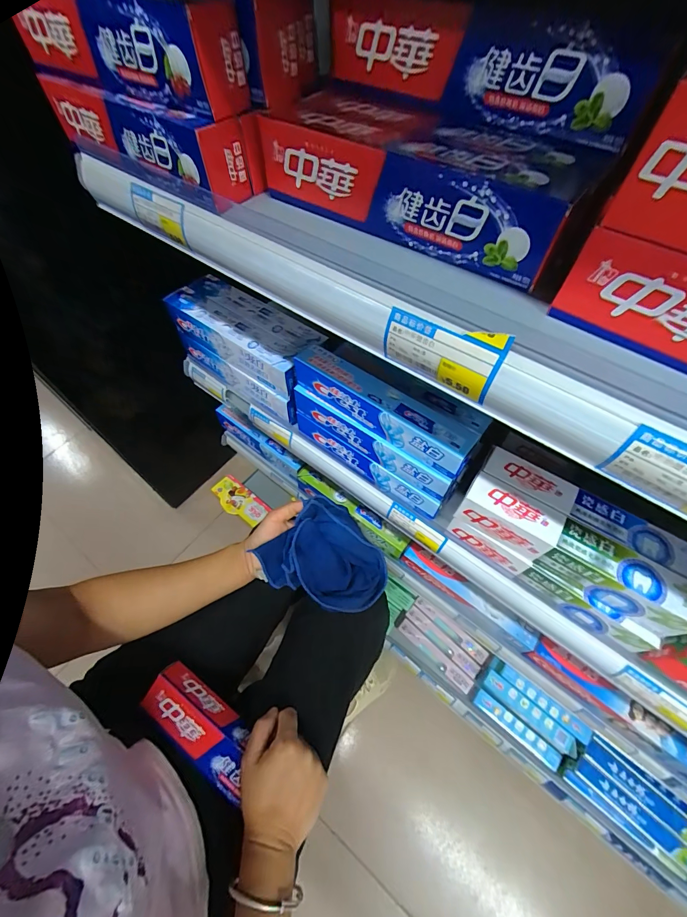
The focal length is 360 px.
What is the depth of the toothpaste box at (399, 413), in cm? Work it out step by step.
Endpoints: (293, 364), (470, 452)
Real size ≈ 20.0 cm
Size in the image = √((470 - 293)² + (452 - 364)²) = 198 px
Distance = focal length × real size / size in the image = 360 × 20.0 / 198 = 36.4 cm
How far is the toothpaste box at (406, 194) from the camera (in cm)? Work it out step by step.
Endpoints: (256, 115), (563, 226)
Real size ≈ 20.9 cm
Size in the image = √((563 - 256)² + (226 - 115)²) = 326 px
Distance = focal length × real size / size in the image = 360 × 20.9 / 326 = 23.1 cm
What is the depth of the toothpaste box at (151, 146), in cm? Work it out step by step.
Endpoints: (55, 114), (261, 161)
Real size ≈ 16.7 cm
Size in the image = √((261 - 55)² + (161 - 114)²) = 211 px
Distance = focal length × real size / size in the image = 360 × 16.7 / 211 = 28.5 cm
